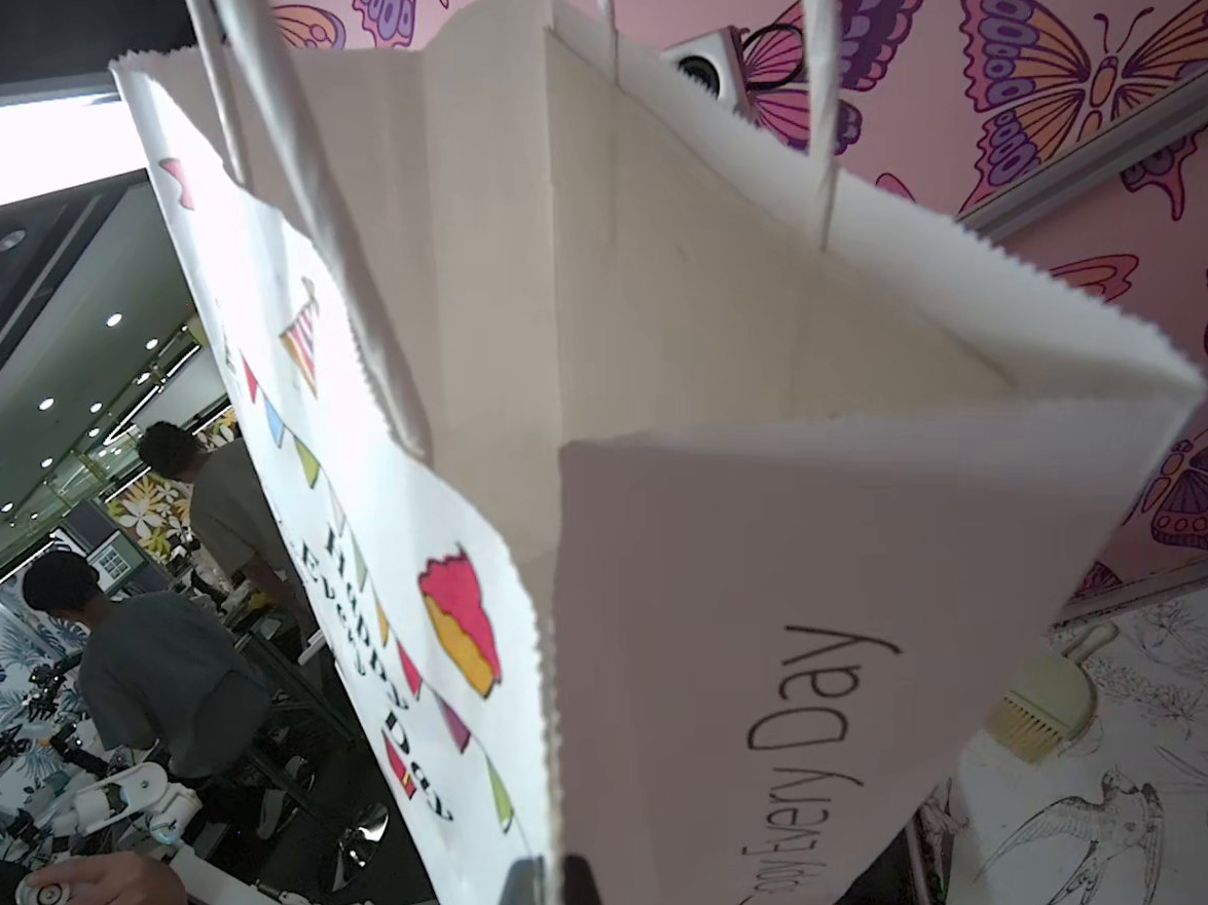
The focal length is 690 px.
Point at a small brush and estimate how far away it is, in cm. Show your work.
Location: (1041, 701)
Edges: (1013, 755), (1110, 624)
Span in the image = √((1110 - 1013)² + (755 - 624)²) = 163 px
Actual span ≈ 16.2 cm
Distance = focal length · actual span / span in the image = 690 · 16.2 / 163 = 68.6 cm
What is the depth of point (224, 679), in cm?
261.6
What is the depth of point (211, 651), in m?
2.620
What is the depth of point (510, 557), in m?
0.084
